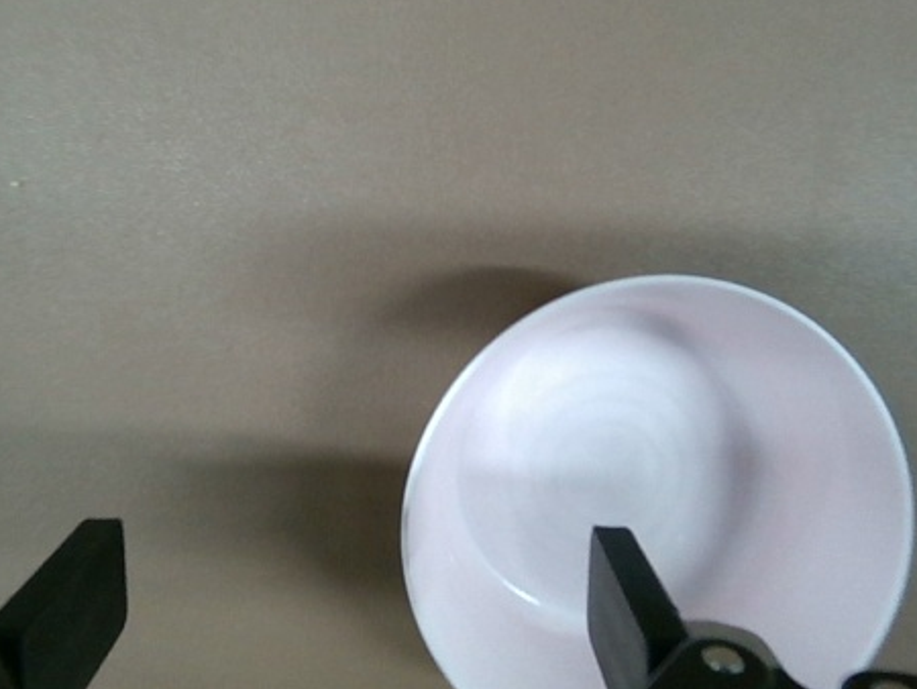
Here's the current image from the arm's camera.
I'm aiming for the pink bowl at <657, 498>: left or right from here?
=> right
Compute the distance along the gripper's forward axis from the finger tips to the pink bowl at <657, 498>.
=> 0.051 metres along the approach axis.
